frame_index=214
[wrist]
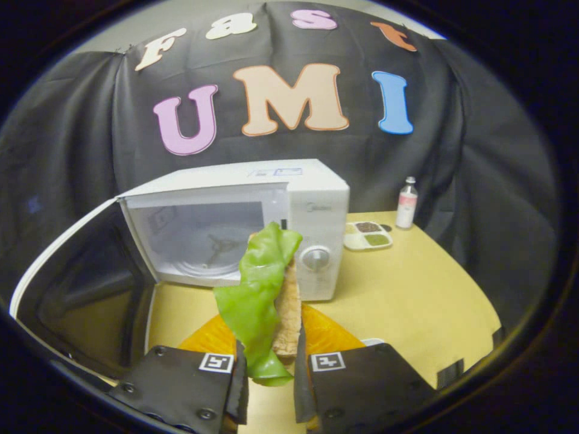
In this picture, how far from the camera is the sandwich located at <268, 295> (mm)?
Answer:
about 93 mm
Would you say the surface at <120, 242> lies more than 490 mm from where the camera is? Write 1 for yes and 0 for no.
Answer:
0
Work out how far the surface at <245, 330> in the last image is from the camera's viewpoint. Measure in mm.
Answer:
about 76 mm
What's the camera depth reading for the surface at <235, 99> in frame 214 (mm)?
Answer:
about 529 mm
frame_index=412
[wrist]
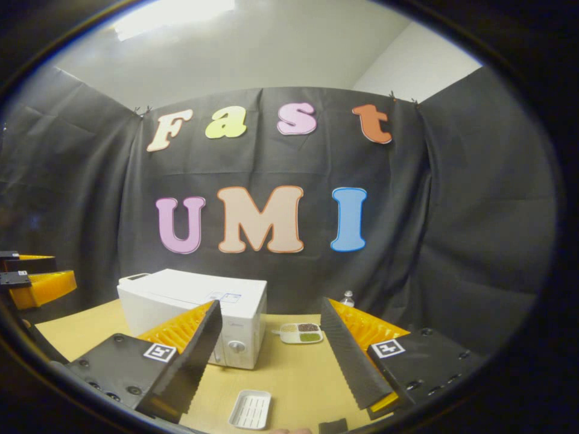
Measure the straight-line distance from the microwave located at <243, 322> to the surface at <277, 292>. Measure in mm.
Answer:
about 452 mm
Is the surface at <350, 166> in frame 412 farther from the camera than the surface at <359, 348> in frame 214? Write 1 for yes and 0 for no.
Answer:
1
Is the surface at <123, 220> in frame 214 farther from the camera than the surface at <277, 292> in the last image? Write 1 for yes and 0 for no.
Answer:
0
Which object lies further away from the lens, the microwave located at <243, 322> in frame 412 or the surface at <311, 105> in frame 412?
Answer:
the surface at <311, 105> in frame 412
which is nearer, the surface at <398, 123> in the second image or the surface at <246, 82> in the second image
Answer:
the surface at <398, 123> in the second image
